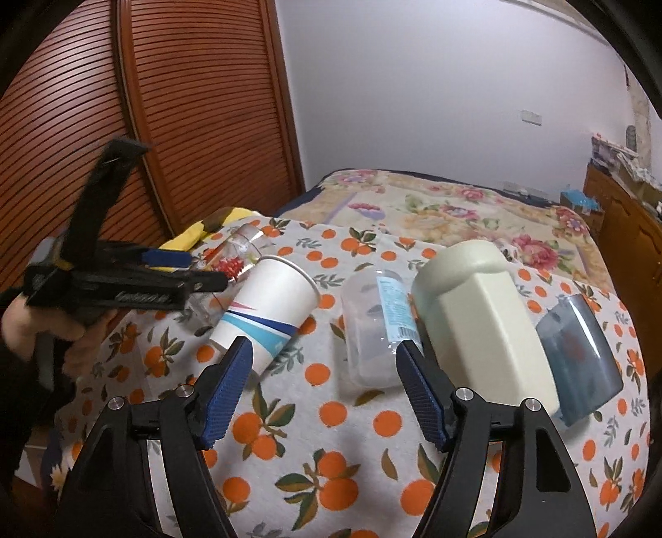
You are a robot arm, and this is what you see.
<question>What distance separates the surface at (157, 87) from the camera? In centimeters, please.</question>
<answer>~47.4 cm</answer>
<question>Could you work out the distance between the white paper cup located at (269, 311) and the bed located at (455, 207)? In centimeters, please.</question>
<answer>~99.9 cm</answer>
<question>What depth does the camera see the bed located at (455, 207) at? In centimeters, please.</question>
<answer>~93.3 cm</answer>
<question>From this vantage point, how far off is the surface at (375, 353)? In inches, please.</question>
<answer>~6.1 in</answer>
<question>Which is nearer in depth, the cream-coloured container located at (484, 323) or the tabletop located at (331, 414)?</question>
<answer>The cream-coloured container</answer>
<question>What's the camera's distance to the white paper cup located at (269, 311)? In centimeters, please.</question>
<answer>~18.7 cm</answer>
